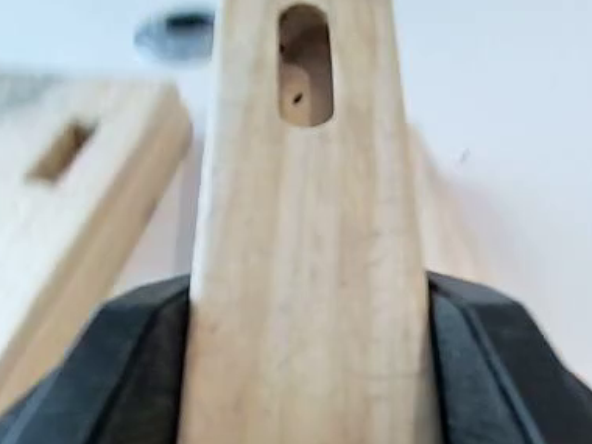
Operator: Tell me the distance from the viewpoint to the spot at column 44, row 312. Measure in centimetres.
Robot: around 13.1 cm
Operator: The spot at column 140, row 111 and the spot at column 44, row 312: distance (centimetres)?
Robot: around 9.2 cm
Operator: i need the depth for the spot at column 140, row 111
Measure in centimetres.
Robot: around 19.1 cm
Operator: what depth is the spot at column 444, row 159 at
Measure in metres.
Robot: around 0.199 m
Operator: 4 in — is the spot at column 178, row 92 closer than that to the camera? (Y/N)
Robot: N
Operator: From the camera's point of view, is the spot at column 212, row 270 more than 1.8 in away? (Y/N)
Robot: Y
